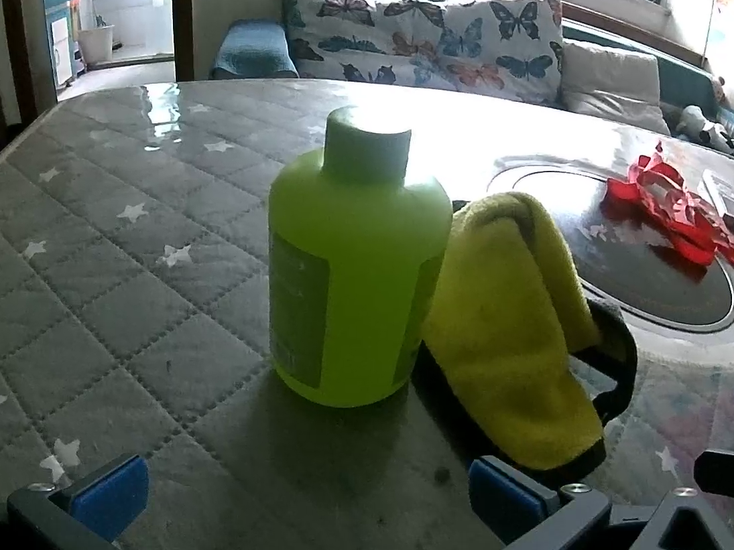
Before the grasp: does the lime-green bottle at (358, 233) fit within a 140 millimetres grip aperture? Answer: Yes
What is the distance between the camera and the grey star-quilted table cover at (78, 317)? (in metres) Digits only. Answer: 0.252
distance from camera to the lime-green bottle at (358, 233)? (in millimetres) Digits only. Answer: 154
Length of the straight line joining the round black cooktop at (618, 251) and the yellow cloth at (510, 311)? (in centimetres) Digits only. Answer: 21.4
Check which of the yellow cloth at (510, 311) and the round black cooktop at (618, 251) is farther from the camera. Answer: round black cooktop
